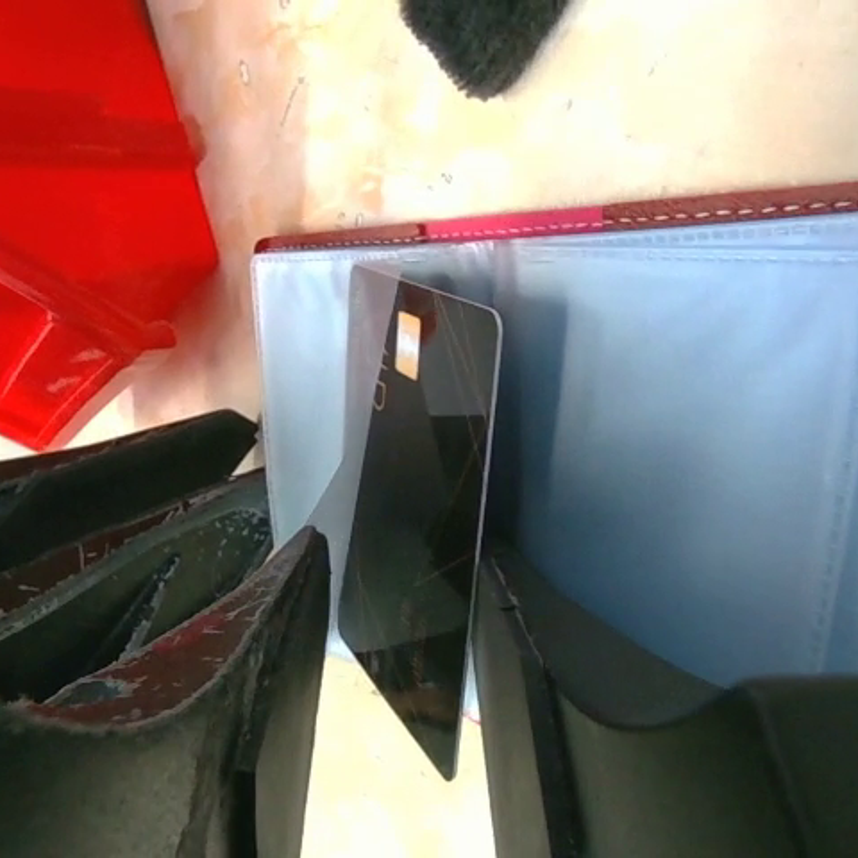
**Question:** What's the spacing between the jaw tips and the dark VIP card at (420, 496)?
**Answer:** 0.5 inches

